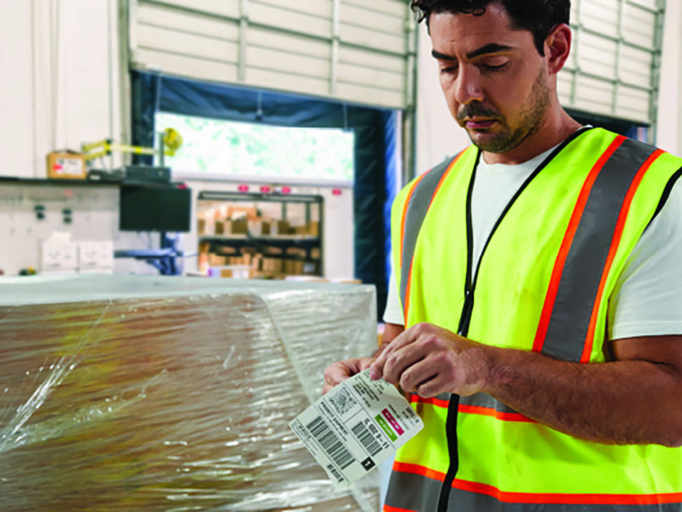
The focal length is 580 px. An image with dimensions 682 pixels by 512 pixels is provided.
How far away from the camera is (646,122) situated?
847 cm

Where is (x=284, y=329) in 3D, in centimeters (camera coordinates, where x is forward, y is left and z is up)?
(186, 18, -23)

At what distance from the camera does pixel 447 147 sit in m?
6.62

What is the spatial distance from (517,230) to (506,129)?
0.18 meters

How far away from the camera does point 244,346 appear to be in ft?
5.90

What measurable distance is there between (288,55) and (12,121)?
8.11 feet

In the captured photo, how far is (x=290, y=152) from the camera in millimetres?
6905

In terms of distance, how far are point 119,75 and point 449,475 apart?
4590 millimetres

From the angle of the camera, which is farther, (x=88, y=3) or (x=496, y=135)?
(x=88, y=3)

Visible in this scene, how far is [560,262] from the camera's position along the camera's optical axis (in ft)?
2.76

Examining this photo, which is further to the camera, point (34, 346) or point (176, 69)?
point (176, 69)

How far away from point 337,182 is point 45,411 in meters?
5.62

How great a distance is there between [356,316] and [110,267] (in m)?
3.08

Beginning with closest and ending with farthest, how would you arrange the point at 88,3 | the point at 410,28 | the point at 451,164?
the point at 451,164 → the point at 88,3 → the point at 410,28

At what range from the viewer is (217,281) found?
2.05 m

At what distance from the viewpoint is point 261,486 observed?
1863 millimetres

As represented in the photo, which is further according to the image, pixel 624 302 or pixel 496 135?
pixel 496 135

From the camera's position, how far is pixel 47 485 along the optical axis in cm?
150

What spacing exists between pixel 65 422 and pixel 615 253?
4.45ft

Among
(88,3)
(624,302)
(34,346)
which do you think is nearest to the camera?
(624,302)

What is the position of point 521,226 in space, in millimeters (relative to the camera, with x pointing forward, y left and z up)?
(910, -288, 47)

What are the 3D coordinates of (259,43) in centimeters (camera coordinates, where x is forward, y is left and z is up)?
(549, 75, 198)

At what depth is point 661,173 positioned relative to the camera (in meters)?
0.82
